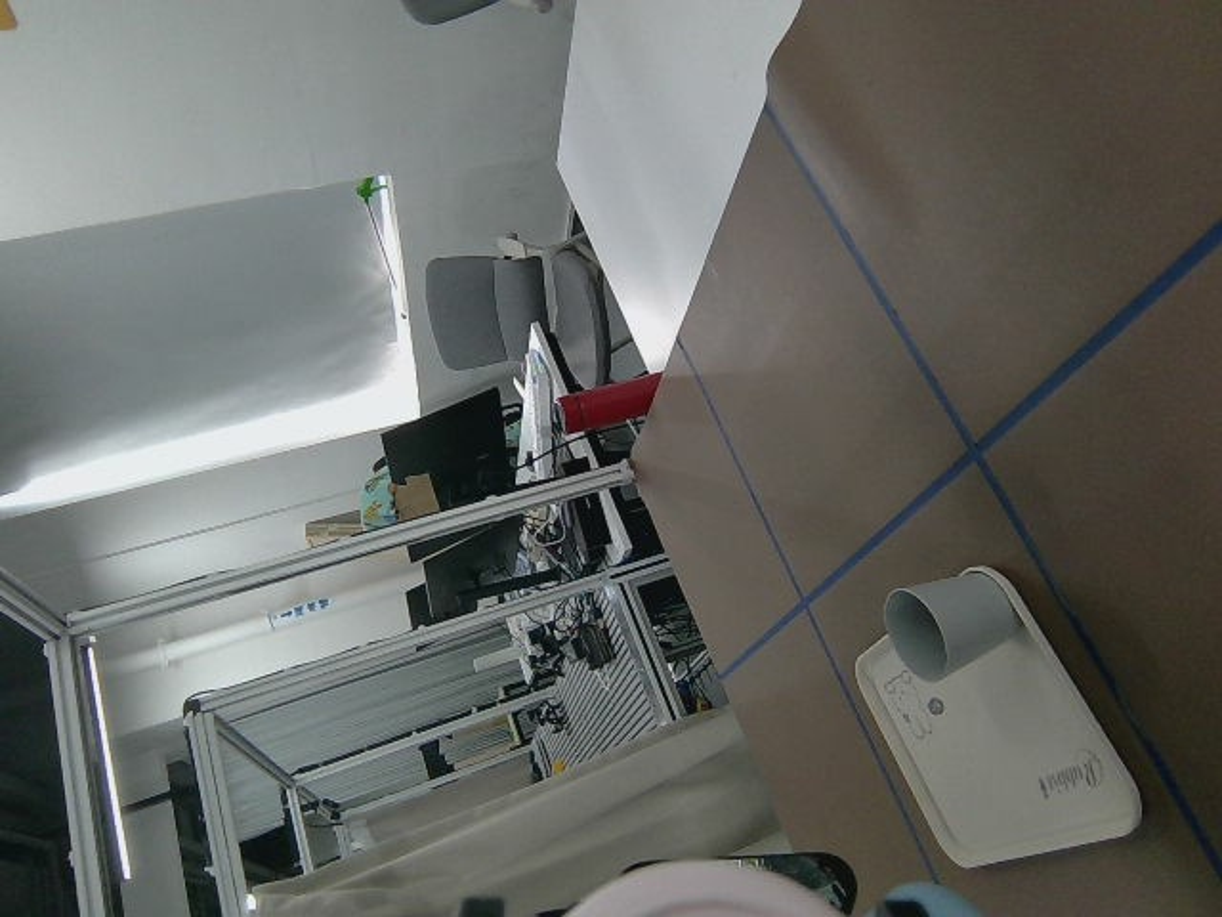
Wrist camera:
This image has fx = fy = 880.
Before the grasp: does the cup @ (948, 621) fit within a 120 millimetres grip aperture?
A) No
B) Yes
B) Yes
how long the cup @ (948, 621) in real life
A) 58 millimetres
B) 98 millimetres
B) 98 millimetres
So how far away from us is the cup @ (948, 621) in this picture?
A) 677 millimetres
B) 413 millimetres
A) 677 millimetres
